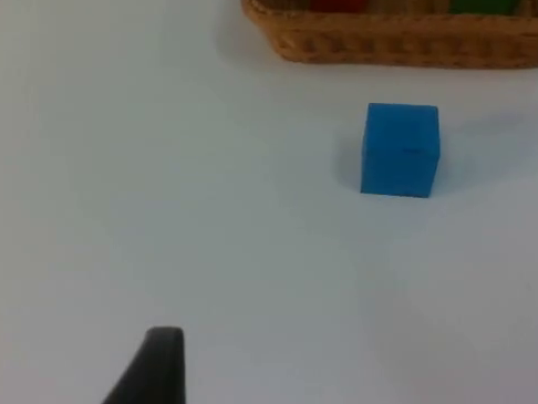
> Planning a pinch grasp on the blue cube: how wide is it? Use mm.
Looks like 50 mm.
